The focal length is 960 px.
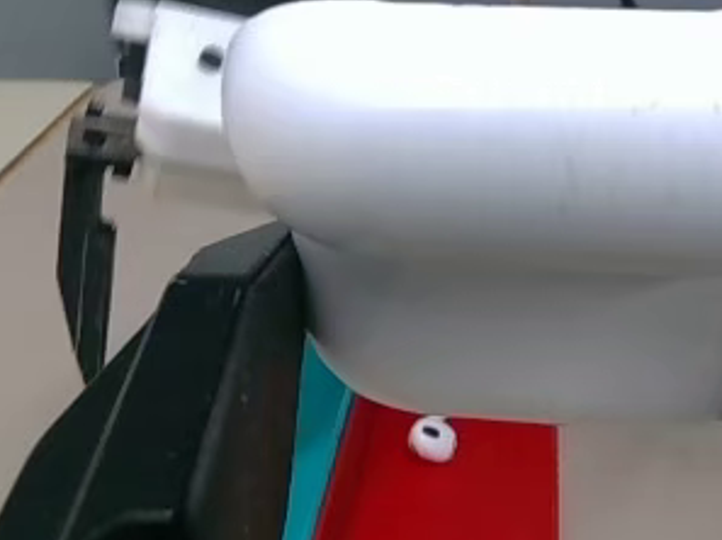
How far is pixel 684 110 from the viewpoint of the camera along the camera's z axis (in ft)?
0.233

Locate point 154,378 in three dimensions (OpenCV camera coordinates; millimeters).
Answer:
(-16, 8, 76)

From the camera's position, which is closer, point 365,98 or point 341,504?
point 365,98

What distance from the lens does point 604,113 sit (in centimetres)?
7.2

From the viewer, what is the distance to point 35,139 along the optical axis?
635 millimetres

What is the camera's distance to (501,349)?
9.5 centimetres

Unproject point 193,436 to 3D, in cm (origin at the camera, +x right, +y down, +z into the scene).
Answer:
(-1.2, 1.2, 6.9)

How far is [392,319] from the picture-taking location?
0.095 m

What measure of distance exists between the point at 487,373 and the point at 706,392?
0.071ft

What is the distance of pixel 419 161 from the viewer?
0.250 feet

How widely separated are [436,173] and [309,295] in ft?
0.090

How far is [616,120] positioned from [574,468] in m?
0.282

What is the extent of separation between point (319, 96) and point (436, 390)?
0.037 m

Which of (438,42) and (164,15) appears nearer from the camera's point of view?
(438,42)

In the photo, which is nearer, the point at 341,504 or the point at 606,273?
the point at 606,273

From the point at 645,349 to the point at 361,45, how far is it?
0.132 ft

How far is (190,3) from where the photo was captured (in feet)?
0.867

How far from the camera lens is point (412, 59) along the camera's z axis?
0.076m

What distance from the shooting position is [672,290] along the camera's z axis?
0.282ft

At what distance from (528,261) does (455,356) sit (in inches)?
0.71

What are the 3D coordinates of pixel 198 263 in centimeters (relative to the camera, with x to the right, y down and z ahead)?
(-1.5, -0.1, 9.2)
